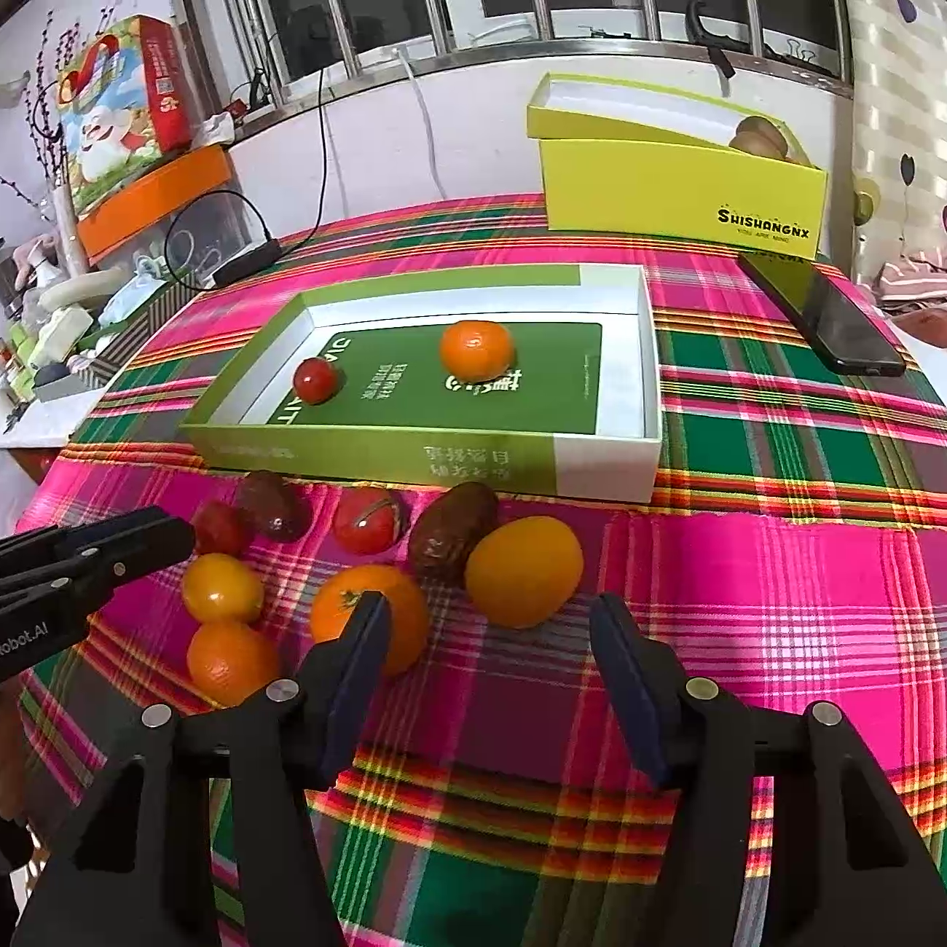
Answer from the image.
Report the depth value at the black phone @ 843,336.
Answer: It's about 21.1 centimeters away.
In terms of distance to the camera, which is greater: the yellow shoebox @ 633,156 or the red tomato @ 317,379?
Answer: The yellow shoebox.
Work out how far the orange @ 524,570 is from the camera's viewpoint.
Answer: It's 13.5 centimeters away.
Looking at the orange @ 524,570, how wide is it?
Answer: Best guess: 3.9 centimeters.
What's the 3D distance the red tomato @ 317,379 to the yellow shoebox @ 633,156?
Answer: Looks like 32.6 centimeters.
